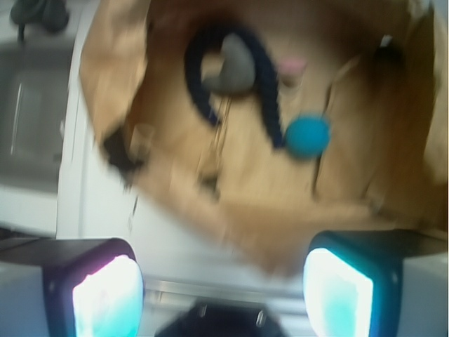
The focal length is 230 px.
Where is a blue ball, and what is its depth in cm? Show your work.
Position in the image: (307, 133)
Opposite edges: (285, 137), (330, 137)
Size in the image = 330 - 285 = 45 px
Actual size ≈ 3.9 cm
Distance from the camera = focal length × actual size / size in the image = 230 × 3.9 / 45 = 19.9 cm
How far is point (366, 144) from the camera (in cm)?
23.2
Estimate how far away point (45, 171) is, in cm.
29.0
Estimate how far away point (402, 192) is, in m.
0.19
